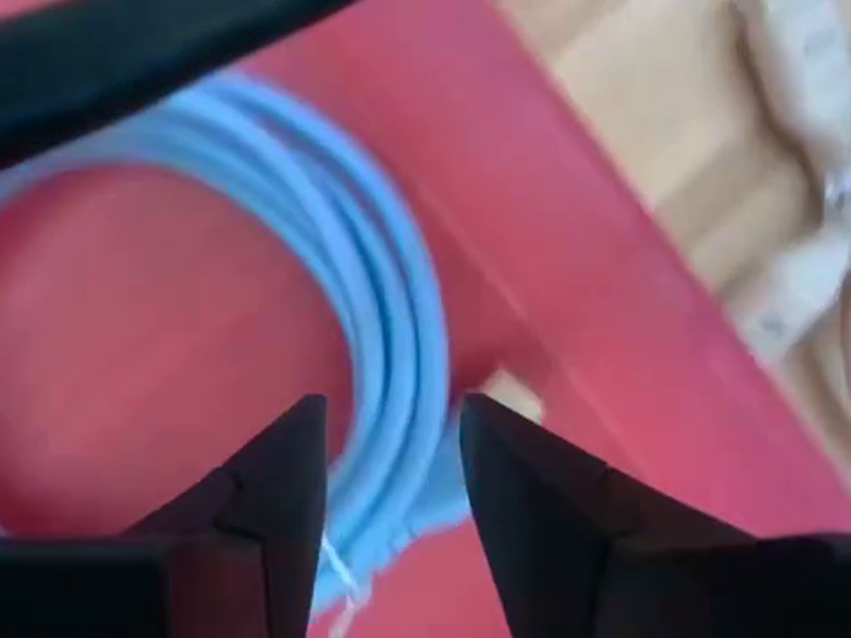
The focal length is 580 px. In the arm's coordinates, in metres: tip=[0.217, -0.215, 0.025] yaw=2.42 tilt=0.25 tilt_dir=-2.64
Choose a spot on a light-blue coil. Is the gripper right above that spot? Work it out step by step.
Light-blue coil: at (378, 303)
Going straight down, the gripper lands at: (384, 400)
Offset right in the image ≈ -0.001 m
Offset up in the image ≈ 0.021 m
Image right, in the arm's axes = (cos(yaw), sin(yaw)) = (cos(2.42), sin(2.42)) = (-0.751, 0.661)
Image up, in the arm's axes = (-sin(yaw), cos(yaw)) = (-0.661, -0.751)
Move = offset right · image right + offset up · image up = -0.001 · (-0.751, 0.661) + 0.021 · (-0.661, -0.751) = (-0.013, -0.016) m
New position = tip + move = (0.217, -0.215) + (-0.013, -0.016) = (0.204, -0.231) m
Length of the move = √((-0.013)² + (-0.016)²) = 0.021 m
Lined up (within 0.02 m)? 0.021 ≥ 0.02, so no
